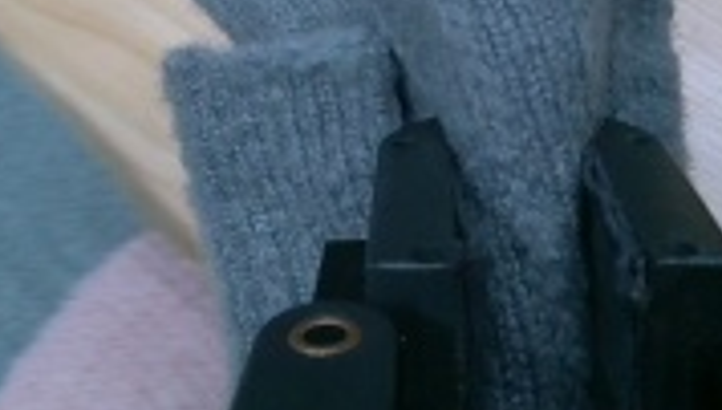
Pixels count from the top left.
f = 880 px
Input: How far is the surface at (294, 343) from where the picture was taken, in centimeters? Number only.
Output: 6.9
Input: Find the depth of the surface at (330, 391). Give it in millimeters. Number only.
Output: 64
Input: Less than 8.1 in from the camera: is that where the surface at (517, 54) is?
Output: Yes
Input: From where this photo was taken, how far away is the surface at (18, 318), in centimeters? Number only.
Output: 21.7
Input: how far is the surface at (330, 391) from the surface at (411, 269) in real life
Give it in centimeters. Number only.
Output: 1.4
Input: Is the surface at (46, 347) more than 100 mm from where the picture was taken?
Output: Yes
